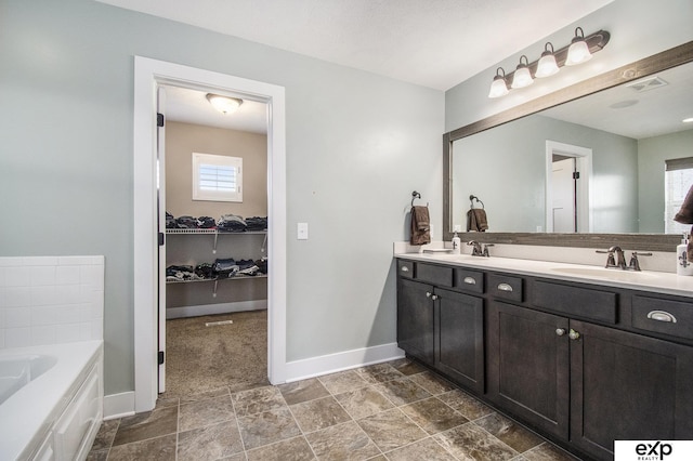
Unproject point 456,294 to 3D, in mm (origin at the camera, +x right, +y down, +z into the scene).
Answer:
(745, 437, 2115)

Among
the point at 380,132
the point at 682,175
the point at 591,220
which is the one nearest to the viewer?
the point at 682,175

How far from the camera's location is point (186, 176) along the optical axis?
162 inches

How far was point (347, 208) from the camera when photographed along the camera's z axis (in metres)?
2.55

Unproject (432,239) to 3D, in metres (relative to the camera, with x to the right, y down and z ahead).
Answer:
(0.81, 0.09, 2.94)

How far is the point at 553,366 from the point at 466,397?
73 cm

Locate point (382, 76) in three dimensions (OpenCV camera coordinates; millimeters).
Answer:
(313, -1331, 2693)

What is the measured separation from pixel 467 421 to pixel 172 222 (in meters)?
3.59

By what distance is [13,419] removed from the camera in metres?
1.02

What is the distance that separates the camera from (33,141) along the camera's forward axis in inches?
67.4

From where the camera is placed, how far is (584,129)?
6.64 feet

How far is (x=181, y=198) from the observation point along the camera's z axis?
13.5 ft

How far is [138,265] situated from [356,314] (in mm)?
1601

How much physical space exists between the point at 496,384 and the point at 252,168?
12.8 ft

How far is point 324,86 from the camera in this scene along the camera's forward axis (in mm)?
2467

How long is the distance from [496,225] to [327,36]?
1.93 m

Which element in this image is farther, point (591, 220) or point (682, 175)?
point (591, 220)

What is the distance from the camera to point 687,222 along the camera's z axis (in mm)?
1389

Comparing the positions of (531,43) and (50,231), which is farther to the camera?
(531,43)

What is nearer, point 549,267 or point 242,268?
point 549,267

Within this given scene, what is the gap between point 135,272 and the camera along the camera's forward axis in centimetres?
190

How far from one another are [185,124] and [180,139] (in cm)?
20

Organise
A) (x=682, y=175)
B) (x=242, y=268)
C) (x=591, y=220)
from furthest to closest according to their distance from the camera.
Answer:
(x=242, y=268) → (x=591, y=220) → (x=682, y=175)
